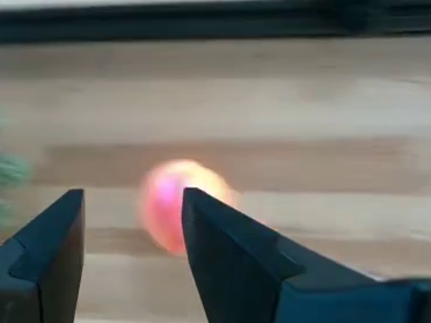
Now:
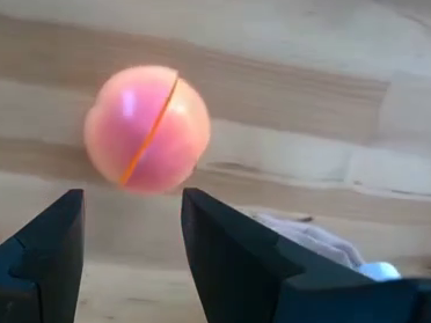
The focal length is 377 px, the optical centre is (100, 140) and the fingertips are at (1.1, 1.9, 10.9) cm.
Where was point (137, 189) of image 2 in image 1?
[180, 251]
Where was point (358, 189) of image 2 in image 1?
[417, 237]
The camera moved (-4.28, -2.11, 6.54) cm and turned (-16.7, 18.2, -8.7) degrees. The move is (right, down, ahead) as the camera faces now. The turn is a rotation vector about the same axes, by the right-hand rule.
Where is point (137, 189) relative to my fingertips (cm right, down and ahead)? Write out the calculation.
In image 1: (180, 251)
Lens distortion: small
Corrected for the turn = (180, 251) rotated by (16.7, -18.2, 8.7) degrees = (49, 138)
Shift in x = 49 − 137 = -88 px
Pixels from centre = 49 − 100 = -51 px
Depth = (focal length × move right − pixels from centre × move ahead) ÷ shift = (377 × (-4.28) − (-51) × 6.54) ÷ (-88) = (-1613.56 − (-333.54)) ÷ (-88) = -1280.02 ÷ (-88) = 14.5 cm
Right of the camera = (x − centre x) × depth ÷ focal length = (137 − 100) × 14.5 ÷ 377 = 1.4 cm
Down from the camera = (y − centre y) × depth ÷ focal length = (189 − 140) × 14.5 ÷ 377 = 1.9 cm
Offset = (right, down, depth) − fingertips = (1.4, 1.9, 14.5) − (1.1, 1.9, 10.9) = (0.3, 0.0, 3.6) cm
Between the fingers? no
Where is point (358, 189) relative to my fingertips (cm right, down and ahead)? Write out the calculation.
In image 1: (417, 237)
Lens distortion: small
Corrected for the turn = (417, 237) rotated by (16.7, -18.2, 8.7) degrees = (237, 147)
Shift in x = 237 − 358 = -121 px
Pixels from centre = 237 − 100 = 137 px
Depth = (focal length × move right − pixels from centre × move ahead) ÷ shift = (377 × (-4.28) − 137 × 6.54) ÷ (-121) = (-1613.56 − 895.98) ÷ (-121) = -2509.54 ÷ (-121) = 20.7 cm
Right of the camera = (x − centre x) × depth ÷ focal length = (358 − 100) × 20.7 ÷ 377 = 14.2 cm
Down from the camera = (y − centre y) × depth ÷ focal length = (189 − 140) × 20.7 ÷ 377 = 2.7 cm
Offset = (right, down, depth) − fingertips = (14.2, 2.7, 20.7) − (1.1, 1.9, 10.9) = (13.1, 0.8, 9.8) cm
Between the fingers? no
